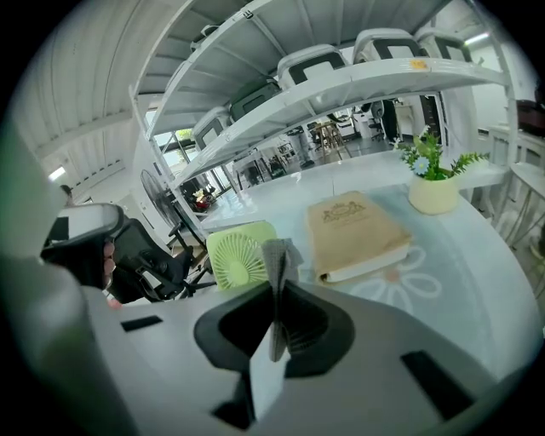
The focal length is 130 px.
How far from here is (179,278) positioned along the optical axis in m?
0.84

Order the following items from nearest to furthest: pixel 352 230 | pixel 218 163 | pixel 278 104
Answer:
pixel 352 230, pixel 278 104, pixel 218 163

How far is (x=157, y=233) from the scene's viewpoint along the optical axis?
252.4cm

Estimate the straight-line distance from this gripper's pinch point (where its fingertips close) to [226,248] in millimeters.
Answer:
105

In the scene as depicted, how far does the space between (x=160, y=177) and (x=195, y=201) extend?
1.27 meters

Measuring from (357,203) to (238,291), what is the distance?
29.2 centimetres

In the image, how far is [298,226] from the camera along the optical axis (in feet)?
1.24

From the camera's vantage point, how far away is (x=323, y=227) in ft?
0.83

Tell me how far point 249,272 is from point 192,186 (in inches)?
177.72

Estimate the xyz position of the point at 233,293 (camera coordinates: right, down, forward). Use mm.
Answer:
(-29, 53, 77)

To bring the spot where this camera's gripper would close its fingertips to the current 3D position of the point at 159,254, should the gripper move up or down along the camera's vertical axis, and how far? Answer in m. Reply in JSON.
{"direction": "down", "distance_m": 0.246}

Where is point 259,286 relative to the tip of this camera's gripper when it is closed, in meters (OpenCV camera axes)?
(-0.006, 0.000, -0.018)

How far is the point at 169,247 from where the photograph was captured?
8.536 feet

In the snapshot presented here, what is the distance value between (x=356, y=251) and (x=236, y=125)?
0.53m

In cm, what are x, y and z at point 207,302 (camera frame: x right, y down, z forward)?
(-4.1, 5.1, 6.1)

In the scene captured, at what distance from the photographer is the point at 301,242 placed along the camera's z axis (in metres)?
0.32

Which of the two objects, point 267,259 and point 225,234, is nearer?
point 267,259

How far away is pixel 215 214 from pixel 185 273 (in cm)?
59.6

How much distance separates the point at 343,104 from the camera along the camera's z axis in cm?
62.2

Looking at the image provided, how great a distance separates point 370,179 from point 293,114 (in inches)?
21.23

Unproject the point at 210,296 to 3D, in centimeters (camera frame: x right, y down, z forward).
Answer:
(-4.2, 5.2, 6.9)

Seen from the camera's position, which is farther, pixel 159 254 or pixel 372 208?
pixel 159 254

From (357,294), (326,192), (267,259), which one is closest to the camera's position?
(267,259)

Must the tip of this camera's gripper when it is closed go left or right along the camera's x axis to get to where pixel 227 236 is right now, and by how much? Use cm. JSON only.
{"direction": "left", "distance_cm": 6.6}

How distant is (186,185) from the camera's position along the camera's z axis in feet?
11.39

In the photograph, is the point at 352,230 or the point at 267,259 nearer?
the point at 267,259

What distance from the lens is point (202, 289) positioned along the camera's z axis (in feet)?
3.99
